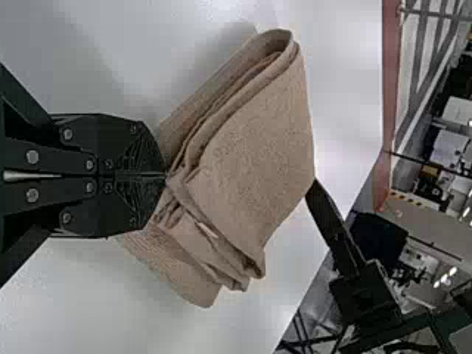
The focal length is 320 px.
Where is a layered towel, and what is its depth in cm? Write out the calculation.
Location: (235, 136)
Opposite edges: (170, 282), (294, 41)
Apparent span = sqrt((294 - 170)^2 + (282 - 41)^2) = 271 px
True span ≈ 21.8 cm
Distance from the camera = focal length * true span / apparent span = 320 * 21.8 / 271 = 25.7 cm
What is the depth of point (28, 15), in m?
0.142
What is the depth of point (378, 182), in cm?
538.7
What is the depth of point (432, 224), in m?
6.429
